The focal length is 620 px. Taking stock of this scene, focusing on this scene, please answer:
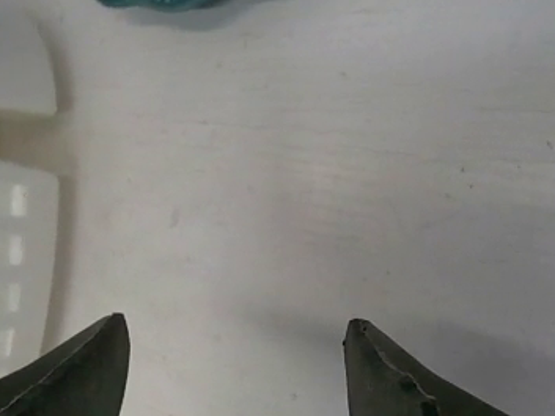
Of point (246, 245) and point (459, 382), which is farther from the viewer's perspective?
point (246, 245)

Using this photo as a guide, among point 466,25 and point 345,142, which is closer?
point 466,25

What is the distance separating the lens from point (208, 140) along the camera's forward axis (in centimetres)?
25.1

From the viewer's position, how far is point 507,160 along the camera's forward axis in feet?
0.608

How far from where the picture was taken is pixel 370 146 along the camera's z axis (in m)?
0.211

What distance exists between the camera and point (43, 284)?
0.282 m

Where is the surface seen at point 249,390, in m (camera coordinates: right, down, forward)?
(-0.011, 0.070, 0.231)

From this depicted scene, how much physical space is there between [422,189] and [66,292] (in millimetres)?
184

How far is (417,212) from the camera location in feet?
0.655

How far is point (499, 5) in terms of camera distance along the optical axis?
0.191 m

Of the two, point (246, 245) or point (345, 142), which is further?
point (246, 245)

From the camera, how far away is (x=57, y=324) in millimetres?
299

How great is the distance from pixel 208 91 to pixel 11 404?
183 mm

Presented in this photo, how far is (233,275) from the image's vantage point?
0.786ft

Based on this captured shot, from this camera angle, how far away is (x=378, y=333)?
132 mm

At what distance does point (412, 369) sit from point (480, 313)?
88 mm

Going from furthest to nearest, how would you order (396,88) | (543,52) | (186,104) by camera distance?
1. (186,104)
2. (396,88)
3. (543,52)

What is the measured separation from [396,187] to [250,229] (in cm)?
6.1

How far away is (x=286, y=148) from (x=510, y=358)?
0.105 meters

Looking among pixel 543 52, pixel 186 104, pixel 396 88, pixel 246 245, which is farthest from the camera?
pixel 186 104

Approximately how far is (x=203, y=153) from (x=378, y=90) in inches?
3.06

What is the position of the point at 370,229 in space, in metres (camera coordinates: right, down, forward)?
(0.031, 0.008, 0.208)

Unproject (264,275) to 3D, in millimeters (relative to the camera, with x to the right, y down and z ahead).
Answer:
(-5, 26, 231)
